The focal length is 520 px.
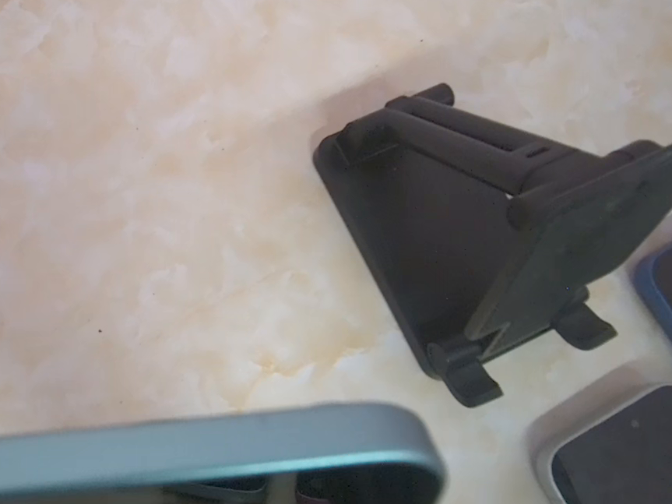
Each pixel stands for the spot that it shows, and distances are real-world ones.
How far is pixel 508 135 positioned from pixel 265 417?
180 millimetres

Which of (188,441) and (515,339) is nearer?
(188,441)

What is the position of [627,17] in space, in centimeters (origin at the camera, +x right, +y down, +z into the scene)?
(14.1, -11.5, 34.4)

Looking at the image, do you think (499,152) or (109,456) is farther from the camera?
(499,152)

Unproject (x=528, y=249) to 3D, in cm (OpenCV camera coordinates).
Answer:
(5.1, 0.0, 17.8)

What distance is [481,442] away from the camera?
9.92 inches

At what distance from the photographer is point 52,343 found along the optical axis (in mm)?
203

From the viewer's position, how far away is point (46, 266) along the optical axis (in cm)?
21.1

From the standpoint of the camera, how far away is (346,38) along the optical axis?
0.958 feet

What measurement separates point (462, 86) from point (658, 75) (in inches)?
3.95

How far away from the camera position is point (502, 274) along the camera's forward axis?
18.7 centimetres

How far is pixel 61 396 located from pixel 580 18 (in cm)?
32.0

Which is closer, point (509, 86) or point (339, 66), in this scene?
point (339, 66)

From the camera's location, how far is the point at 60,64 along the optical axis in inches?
9.43

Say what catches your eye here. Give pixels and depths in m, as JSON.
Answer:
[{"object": "phone", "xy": [172, 450], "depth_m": 0.058}]

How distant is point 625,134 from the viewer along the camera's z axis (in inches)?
12.63

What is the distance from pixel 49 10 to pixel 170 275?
151 millimetres

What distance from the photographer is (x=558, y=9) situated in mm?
334
